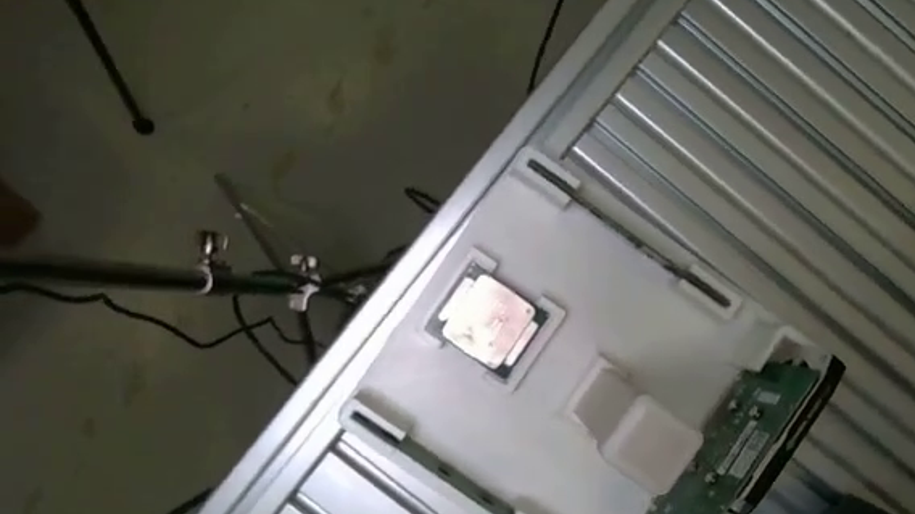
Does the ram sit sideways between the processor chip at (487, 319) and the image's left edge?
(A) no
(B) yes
(A)

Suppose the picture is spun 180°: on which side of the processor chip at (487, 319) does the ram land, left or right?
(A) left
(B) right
(A)

